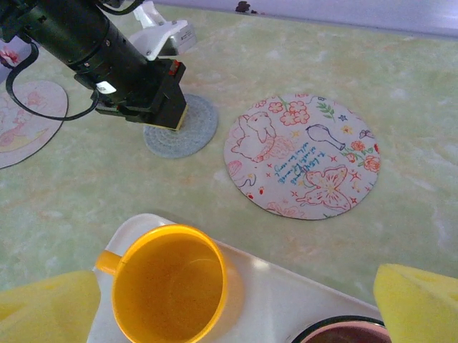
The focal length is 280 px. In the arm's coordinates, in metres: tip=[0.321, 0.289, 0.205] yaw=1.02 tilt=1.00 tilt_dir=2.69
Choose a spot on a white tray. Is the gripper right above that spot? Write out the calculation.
White tray: at (285, 301)
Spot straight below the gripper: (271, 320)
Offset right in the image ≈ 0.014 m
Offset up in the image ≈ 0.014 m
Image right, in the arm's axes = (cos(yaw), sin(yaw)) = (cos(1.02), sin(1.02)) = (0.523, 0.852)
Image up, in the arm's axes = (-sin(yaw), cos(yaw)) = (-0.852, 0.523)
Move = offset right × image right + offset up × image up = 0.014 × (0.523, 0.852) + 0.014 × (-0.852, 0.523) = (-0.005, 0.019) m
New position = tip + move = (0.321, 0.289) + (-0.005, 0.019) = (0.316, 0.308) m
Distance to move = √((-0.005)² + 0.019²) = 0.01965 m
Lined up (within 0.02 m)? 0.01965 < 0.02, so yes
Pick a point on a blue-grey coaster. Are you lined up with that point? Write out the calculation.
Blue-grey coaster: at (167, 143)
Spot straight below the gripper: (271, 320)
Offset right in the image ≈ -0.116 m
Offset up in the image ≈ 0.212 m
Image right, in the arm's axes = (cos(yaw), sin(yaw)) = (cos(1.02), sin(1.02)) = (0.523, 0.852)
Image up, in the arm's axes = (-sin(yaw), cos(yaw)) = (-0.852, 0.523)
Move = offset right × image right + offset up × image up = -0.116 × (0.523, 0.852) + 0.212 × (-0.852, 0.523) = (-0.241, 0.012) m
New position = tip + move = (0.321, 0.289) + (-0.241, 0.012) = (0.080, 0.301) m
Distance to move = √((-0.241)² + 0.012²) = 0.241 m
Lined up (within 0.02 m)? 0.241 ≥ 0.02, so no
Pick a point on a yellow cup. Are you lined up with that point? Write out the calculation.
Yellow cup: at (177, 293)
Spot straight below the gripper: (271, 320)
Offset right in the image ≈ -0.088 m
Offset up in the image ≈ 0.025 m
Image right, in the arm's axes = (cos(yaw), sin(yaw)) = (cos(1.02), sin(1.02)) = (0.523, 0.852)
Image up, in the arm's axes = (-sin(yaw), cos(yaw)) = (-0.852, 0.523)
Move = offset right × image right + offset up × image up = -0.088 × (0.523, 0.852) + 0.025 × (-0.852, 0.523) = (-0.067, -0.062) m
New position = tip + move = (0.321, 0.289) + (-0.067, -0.062) = (0.254, 0.227) m
Distance to move = √((-0.067)² + (-0.062)²) = 0.091 m
Lined up (within 0.02 m)? 0.091 ≥ 0.02, so no
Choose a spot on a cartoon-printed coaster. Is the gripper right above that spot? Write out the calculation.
Cartoon-printed coaster: at (301, 155)
Spot straight below the gripper: (271, 320)
Offset right in the image ≈ 0.052 m
Offset up in the image ≈ 0.172 m
Image right, in the arm's axes = (cos(yaw), sin(yaw)) = (cos(1.02), sin(1.02)) = (0.523, 0.852)
Image up, in the arm's axes = (-sin(yaw), cos(yaw)) = (-0.852, 0.523)
Move = offset right × image right + offset up × image up = 0.052 × (0.523, 0.852) + 0.172 × (-0.852, 0.523) = (-0.119, 0.134) m
New position = tip + move = (0.321, 0.289) + (-0.119, 0.134) = (0.202, 0.423) m
Distance to move = √((-0.119)² + 0.134²) = 0.179 m
Lined up (within 0.02 m)? 0.179 ≥ 0.02, so no
